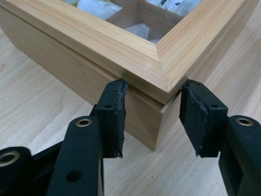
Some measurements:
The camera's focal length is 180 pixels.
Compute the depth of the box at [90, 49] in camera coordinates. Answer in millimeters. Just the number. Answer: 110
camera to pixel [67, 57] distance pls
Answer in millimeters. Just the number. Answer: 134
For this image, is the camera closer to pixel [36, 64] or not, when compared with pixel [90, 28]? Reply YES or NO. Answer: NO
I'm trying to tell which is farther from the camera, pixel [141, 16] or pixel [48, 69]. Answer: pixel [48, 69]
